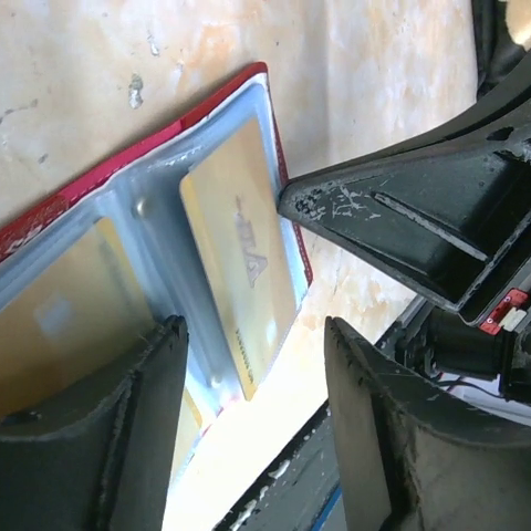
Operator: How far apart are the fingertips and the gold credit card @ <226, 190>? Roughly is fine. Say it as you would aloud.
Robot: forty-four millimetres
